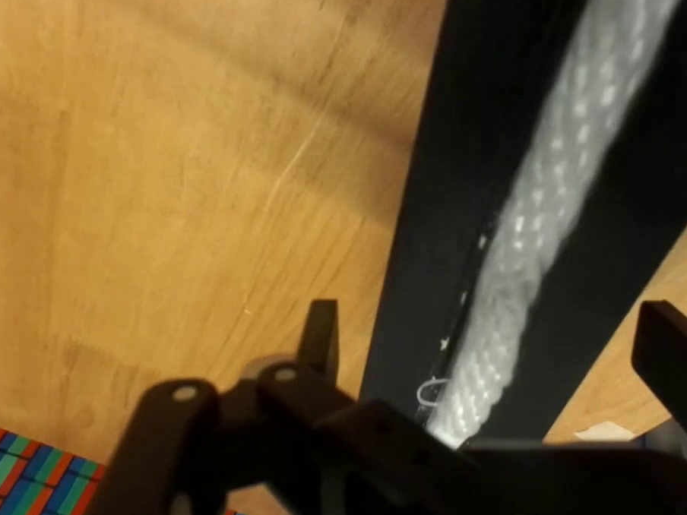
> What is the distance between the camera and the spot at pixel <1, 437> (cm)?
68.2 cm
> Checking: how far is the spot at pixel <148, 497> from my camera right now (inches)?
3.3 in
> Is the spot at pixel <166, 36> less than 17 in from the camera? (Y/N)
Y
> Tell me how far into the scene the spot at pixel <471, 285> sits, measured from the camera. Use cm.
16.6 cm
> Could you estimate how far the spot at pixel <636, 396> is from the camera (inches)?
10.4 in
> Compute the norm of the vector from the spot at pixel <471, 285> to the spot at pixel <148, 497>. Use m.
0.109 m
